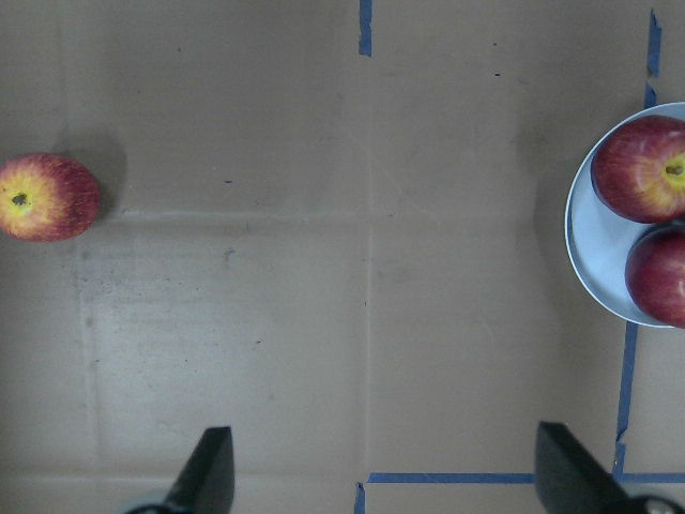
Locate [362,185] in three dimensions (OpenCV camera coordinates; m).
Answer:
(0.015, -0.061, 0.419)

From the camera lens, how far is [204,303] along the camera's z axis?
435 millimetres

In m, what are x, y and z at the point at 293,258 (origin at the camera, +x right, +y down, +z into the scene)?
(-0.043, 0.000, 0.428)

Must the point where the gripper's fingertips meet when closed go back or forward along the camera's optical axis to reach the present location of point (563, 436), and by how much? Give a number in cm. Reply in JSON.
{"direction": "back", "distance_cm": 2.7}

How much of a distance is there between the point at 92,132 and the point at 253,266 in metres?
0.174

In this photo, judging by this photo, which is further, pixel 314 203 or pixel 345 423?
pixel 345 423

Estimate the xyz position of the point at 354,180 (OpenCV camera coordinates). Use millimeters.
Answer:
(9, -66, 418)

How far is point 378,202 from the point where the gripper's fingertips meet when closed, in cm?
28.1

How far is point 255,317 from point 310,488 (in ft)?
0.557

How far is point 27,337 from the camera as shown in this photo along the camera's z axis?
440 mm

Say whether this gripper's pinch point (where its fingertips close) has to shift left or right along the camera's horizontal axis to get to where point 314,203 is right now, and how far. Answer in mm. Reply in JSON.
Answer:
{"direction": "left", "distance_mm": 37}

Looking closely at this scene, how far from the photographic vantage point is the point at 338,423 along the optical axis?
450mm

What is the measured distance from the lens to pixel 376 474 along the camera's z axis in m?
0.457

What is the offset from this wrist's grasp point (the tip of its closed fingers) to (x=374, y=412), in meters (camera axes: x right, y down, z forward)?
(0.015, 0.081, 0.288)

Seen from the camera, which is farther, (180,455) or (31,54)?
(180,455)

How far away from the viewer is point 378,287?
0.431 m

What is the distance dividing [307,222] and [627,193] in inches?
9.63

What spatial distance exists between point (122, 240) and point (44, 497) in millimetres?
256

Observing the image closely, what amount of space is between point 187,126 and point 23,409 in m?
0.297

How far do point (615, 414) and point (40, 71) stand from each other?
0.579m

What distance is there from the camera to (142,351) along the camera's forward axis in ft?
1.447

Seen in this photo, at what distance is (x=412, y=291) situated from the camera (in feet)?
1.416

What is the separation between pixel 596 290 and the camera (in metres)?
0.414

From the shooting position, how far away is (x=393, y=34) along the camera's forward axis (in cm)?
40.0

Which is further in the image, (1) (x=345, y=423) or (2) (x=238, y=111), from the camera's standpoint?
(1) (x=345, y=423)
